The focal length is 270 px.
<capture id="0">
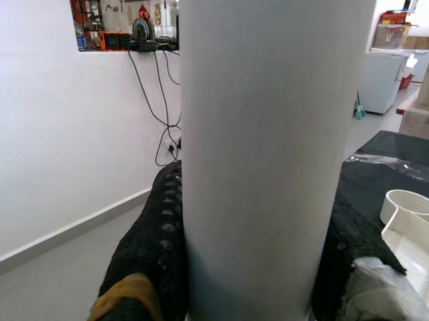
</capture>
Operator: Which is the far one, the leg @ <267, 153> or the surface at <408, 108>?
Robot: the surface at <408, 108>
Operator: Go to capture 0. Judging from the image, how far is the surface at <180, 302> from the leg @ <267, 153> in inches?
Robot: about 1.6 inches
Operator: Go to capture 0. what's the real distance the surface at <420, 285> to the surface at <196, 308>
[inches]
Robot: about 13.0 inches
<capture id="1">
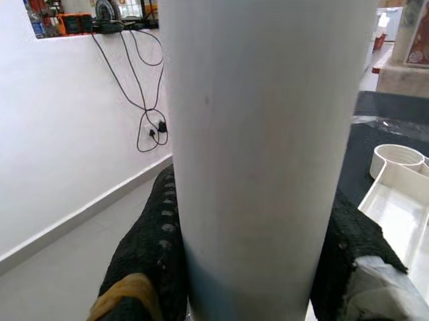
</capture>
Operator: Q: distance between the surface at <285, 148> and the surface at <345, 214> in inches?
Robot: about 1.0 inches
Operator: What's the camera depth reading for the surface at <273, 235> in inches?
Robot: about 2.1 inches
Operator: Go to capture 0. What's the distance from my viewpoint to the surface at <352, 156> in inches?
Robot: about 21.8 inches
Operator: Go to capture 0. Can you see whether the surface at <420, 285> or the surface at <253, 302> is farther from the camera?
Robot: the surface at <420, 285>
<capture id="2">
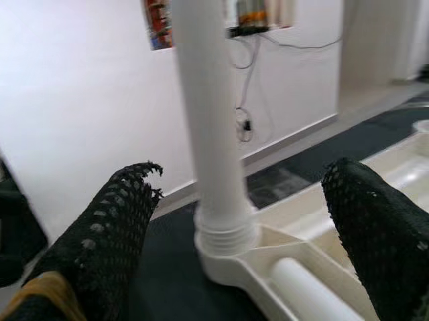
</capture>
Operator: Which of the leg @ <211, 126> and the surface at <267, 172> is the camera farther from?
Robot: the surface at <267, 172>
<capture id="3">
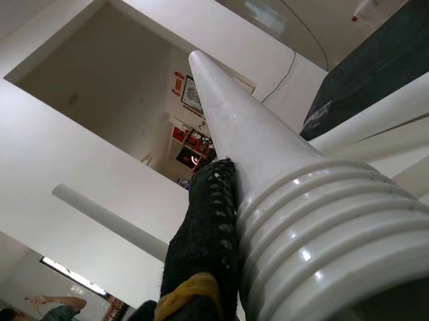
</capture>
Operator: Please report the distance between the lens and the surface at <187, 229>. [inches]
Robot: about 2.7 inches
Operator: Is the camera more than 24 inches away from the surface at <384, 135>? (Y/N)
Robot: N
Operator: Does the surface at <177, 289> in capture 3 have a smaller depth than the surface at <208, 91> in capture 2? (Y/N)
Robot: Y
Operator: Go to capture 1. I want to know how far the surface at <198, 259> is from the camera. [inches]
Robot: about 2.4 inches
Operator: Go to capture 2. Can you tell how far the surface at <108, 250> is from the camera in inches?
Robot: about 2.6 inches
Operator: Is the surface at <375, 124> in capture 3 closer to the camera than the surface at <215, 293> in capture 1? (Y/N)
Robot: N
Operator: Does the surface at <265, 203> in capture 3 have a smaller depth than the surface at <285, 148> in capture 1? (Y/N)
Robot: N
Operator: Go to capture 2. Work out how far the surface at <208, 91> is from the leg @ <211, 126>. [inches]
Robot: about 1.0 inches
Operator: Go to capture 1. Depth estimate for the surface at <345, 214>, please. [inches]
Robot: about 2.6 inches
